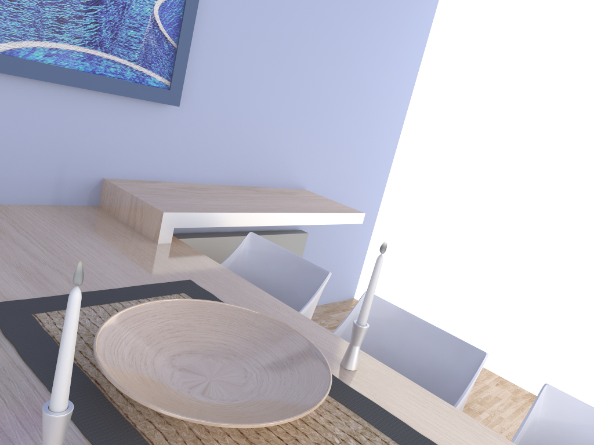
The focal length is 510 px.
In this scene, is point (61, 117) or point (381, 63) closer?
point (61, 117)

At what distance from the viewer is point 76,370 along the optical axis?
3.38 ft

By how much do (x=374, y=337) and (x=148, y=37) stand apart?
4.68 ft

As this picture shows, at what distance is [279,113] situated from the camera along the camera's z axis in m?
2.76

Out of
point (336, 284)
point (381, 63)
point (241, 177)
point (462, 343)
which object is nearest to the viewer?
point (462, 343)

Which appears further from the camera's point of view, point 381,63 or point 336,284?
point 336,284

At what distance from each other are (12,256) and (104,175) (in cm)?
73

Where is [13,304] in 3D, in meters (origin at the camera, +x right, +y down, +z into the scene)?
(-0.67, 0.19, 1.22)

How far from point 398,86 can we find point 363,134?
43 centimetres

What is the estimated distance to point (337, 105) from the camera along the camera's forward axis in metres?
3.08

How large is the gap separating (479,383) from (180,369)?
2.45 m

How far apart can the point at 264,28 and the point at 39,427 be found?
2.11 metres

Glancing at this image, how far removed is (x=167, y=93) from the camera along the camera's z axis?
216 cm

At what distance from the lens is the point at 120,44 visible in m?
1.95

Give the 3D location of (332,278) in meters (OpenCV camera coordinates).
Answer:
(0.25, 0.40, 3.66)

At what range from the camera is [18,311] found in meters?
1.19

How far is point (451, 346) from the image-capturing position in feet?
5.10

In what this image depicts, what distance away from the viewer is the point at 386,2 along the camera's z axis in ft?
10.1

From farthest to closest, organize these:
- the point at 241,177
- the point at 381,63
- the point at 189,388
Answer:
1. the point at 381,63
2. the point at 241,177
3. the point at 189,388

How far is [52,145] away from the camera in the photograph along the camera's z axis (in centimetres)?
196

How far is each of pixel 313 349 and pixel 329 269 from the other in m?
2.40

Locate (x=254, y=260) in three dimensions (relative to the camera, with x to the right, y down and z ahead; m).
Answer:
(-0.17, 0.15, 2.07)

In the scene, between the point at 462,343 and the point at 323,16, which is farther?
the point at 323,16
